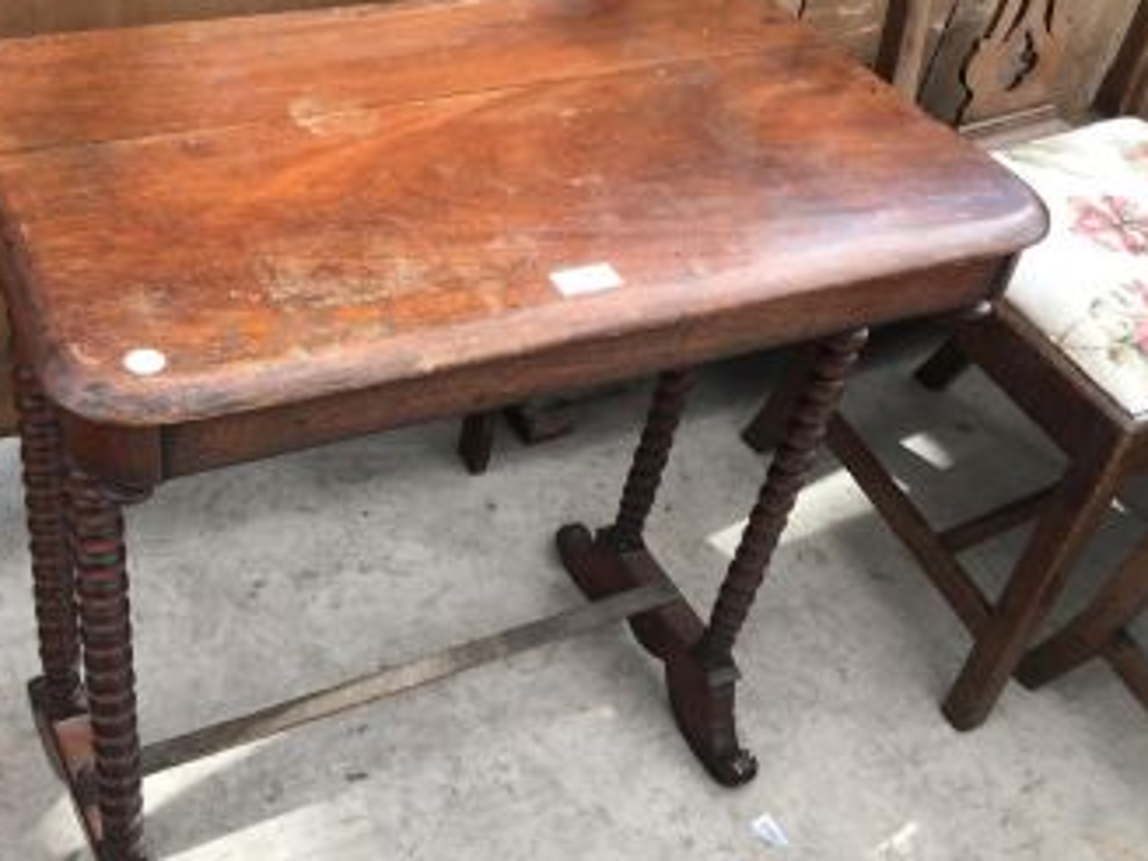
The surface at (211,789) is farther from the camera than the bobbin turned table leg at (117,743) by 0.30 meters.
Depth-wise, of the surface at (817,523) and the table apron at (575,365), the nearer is the table apron at (575,365).
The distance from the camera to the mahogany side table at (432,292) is 1.37 meters.
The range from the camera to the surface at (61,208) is 1.39 meters.
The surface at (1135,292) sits 1.85 meters from the camera.
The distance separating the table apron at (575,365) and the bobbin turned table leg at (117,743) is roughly 0.49 meters.
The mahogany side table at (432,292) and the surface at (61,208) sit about 0.26 meters from each other.
